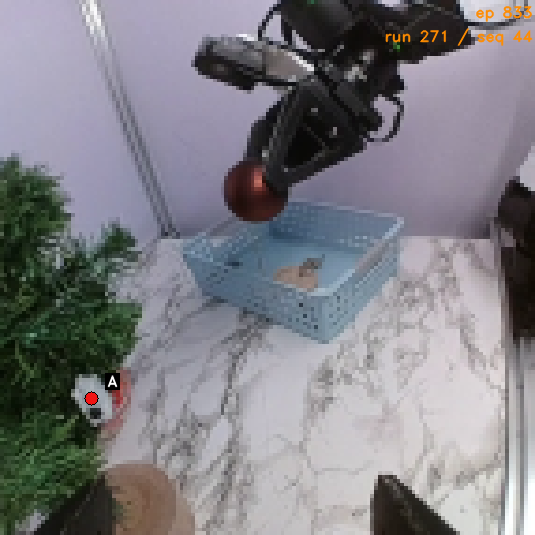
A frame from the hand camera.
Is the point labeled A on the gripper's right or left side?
left
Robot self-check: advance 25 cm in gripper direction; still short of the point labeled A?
no
